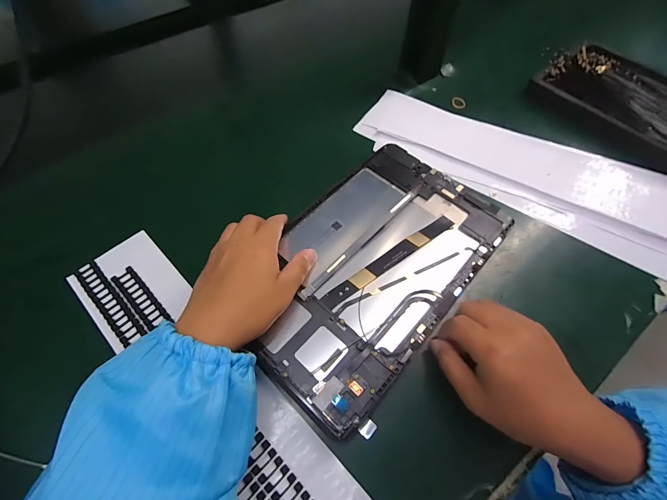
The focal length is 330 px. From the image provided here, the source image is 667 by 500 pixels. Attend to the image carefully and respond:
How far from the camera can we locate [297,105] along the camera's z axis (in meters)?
0.86

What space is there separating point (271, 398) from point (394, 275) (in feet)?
0.45

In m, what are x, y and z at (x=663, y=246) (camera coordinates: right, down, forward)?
(0.319, -0.003, 0.317)

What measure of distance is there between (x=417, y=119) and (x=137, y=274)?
364 millimetres

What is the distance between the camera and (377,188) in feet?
1.06

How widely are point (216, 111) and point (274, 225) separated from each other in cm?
68.6

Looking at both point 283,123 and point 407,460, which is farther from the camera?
point 283,123

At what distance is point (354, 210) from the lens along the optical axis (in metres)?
0.31

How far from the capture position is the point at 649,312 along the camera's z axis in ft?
0.94

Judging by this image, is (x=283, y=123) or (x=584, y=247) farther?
(x=283, y=123)

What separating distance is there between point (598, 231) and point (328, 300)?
280mm

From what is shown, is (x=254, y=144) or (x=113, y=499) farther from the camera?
(x=254, y=144)

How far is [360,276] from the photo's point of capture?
0.28 m

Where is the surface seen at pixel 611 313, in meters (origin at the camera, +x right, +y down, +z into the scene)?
(0.244, 0.056, 0.288)

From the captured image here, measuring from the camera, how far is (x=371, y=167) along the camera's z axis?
13.17 inches

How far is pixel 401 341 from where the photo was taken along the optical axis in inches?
9.78

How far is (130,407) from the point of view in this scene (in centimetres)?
17.3

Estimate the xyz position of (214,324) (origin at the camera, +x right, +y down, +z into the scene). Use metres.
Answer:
(-0.074, 0.046, 0.204)

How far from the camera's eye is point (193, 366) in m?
0.19

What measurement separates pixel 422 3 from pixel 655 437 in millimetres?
434

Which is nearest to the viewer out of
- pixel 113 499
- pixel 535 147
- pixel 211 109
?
pixel 113 499

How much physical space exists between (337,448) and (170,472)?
4.45 inches

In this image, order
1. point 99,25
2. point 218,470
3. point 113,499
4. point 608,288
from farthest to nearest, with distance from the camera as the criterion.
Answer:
point 99,25, point 608,288, point 218,470, point 113,499
